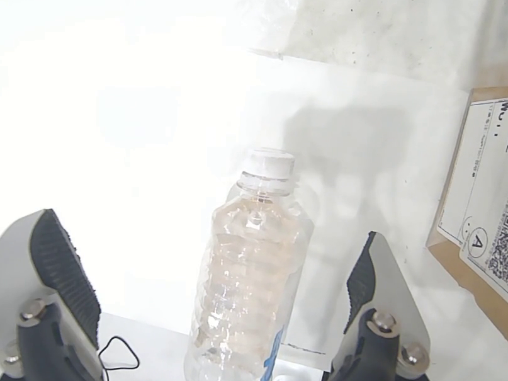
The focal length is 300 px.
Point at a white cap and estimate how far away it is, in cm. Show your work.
Pixel: (266, 162)
Endpoints: (246, 159), (292, 167)
Apparent size = √((292 − 246)² + (167 − 159)²) = 47 px
Actual size ≈ 2.6 cm
Distance = focal length × actual size ÷ apparent size = 300 × 2.6 ÷ 47 = 16.6 cm
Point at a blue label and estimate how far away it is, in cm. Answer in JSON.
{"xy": [272, 359], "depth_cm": 19.9}
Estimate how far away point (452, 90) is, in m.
0.163
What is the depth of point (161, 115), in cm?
20.9
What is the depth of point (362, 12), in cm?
16.1
